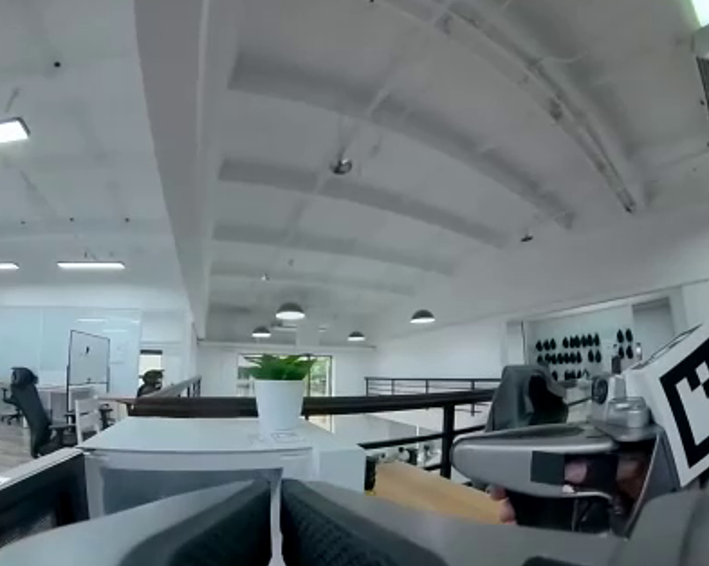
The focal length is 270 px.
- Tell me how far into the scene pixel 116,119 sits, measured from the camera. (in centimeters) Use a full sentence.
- The depth of pixel 116,119 is 218cm.
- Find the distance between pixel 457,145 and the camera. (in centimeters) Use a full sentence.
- Pixel 457,145 is at a depth of 347cm.
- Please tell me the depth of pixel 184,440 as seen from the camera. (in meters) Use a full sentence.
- Pixel 184,440 sits 0.32m from the camera.
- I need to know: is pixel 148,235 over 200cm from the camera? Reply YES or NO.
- YES
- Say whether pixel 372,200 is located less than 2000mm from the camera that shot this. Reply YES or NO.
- NO
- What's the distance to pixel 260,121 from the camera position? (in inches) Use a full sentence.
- The camera is separated from pixel 260,121 by 113in.
